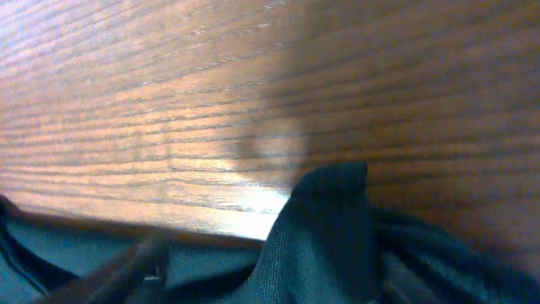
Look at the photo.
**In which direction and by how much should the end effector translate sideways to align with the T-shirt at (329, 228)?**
right: 20 mm

